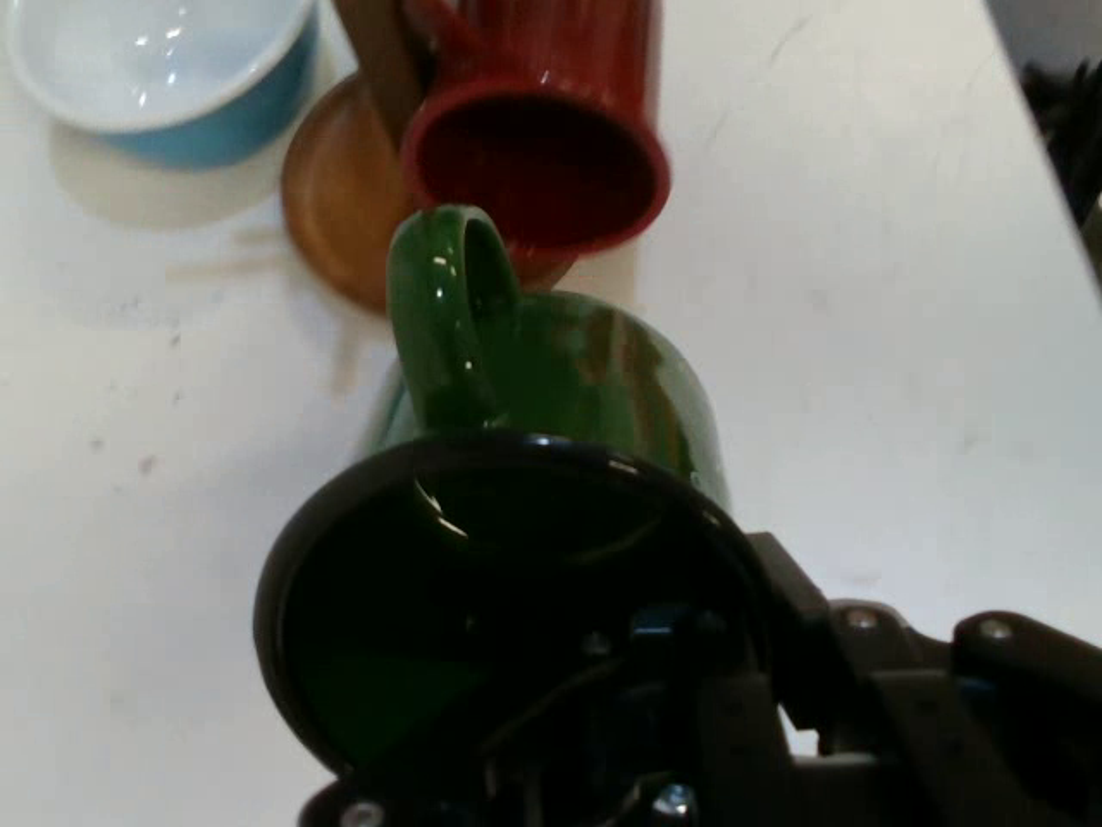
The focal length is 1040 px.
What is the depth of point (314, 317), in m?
0.491
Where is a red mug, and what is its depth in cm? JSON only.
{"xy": [529, 130], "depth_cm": 45.7}
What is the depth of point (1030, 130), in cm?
47.0
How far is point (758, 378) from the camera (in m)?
0.446
